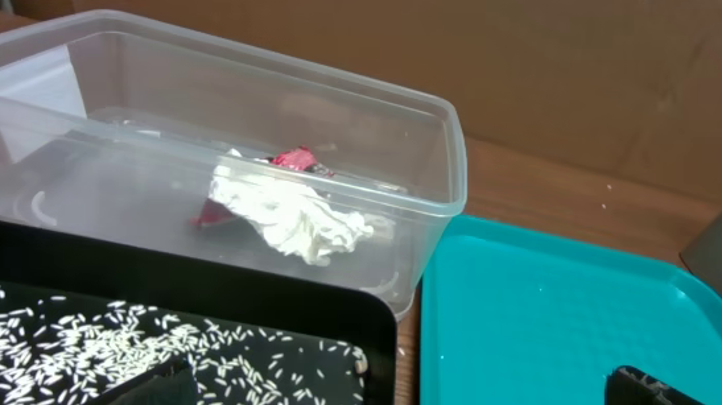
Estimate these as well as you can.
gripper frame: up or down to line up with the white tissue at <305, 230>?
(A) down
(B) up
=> A
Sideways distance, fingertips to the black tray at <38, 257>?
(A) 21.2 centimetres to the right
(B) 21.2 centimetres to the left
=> B
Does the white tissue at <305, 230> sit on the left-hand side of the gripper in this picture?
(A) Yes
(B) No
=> A
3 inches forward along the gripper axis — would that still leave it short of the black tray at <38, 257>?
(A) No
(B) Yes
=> B
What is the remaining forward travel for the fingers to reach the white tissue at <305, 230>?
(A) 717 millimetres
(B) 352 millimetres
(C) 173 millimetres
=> C
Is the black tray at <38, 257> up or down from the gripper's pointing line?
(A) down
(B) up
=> A
